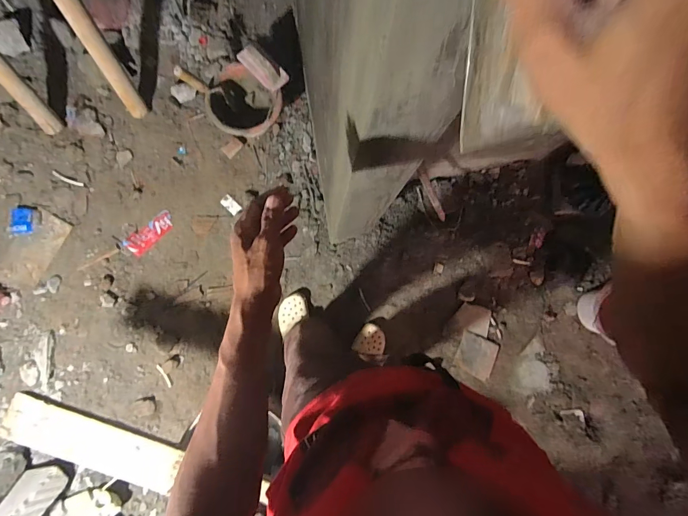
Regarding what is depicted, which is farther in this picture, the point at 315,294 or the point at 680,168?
the point at 315,294

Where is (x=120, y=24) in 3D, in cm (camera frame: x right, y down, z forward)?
(-83.1, -86.6, 135.7)

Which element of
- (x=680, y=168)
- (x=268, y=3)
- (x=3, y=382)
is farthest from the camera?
(x=268, y=3)

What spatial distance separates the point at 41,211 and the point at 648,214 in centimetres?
160.1

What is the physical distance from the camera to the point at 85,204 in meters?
1.267

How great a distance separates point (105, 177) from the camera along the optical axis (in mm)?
1285

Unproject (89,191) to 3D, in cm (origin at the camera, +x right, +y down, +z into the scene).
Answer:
(-88.1, -22.8, 126.7)

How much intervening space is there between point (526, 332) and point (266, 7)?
1557 millimetres

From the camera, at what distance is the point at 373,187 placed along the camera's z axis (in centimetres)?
69.0

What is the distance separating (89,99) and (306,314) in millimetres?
1099

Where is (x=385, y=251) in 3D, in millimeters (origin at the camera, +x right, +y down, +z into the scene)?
(154, -22, 1353)

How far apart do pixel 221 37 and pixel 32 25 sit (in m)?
0.658

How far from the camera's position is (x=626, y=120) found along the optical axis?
0.488 ft

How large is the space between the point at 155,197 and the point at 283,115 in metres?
0.557

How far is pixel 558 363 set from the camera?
1.316 metres

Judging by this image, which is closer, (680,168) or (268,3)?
(680,168)

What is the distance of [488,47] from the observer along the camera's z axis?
197mm

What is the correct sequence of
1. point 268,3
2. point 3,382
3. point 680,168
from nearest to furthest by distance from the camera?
point 680,168
point 3,382
point 268,3

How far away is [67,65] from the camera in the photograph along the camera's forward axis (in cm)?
132.5

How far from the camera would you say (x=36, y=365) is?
118.8 centimetres

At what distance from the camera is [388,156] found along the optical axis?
22.83 inches

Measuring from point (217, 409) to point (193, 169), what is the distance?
1.166 meters
